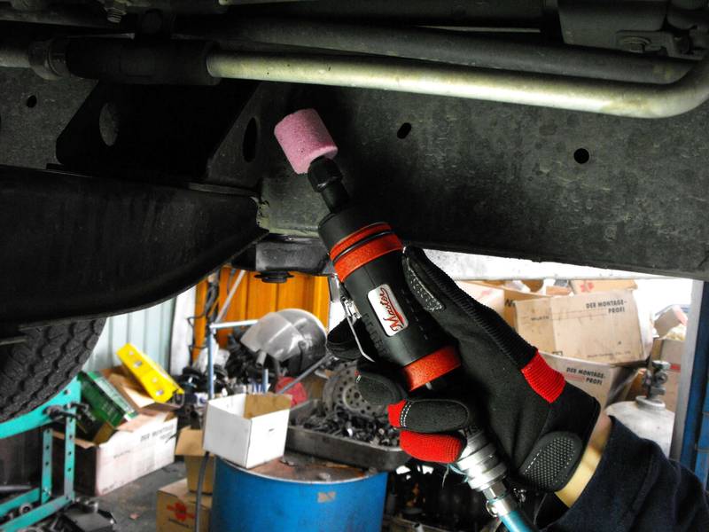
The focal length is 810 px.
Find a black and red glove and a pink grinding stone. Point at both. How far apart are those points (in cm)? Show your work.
Black and red glove: pixel (479, 388), depth ≈ 60.3 cm
Pink grinding stone: pixel (304, 139), depth ≈ 59.8 cm
Offset across the image ≈ 22.6 cm
Depth offset = 60.3 - 59.8 = 0.5 cm
Distance = sqrt(offset across the image^2 + depth offset^2) = sqrt(22.6^2 + 0.5^2) = 22.6 cm
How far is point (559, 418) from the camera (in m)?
0.598
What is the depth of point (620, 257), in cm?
58.5
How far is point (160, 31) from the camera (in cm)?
56.8
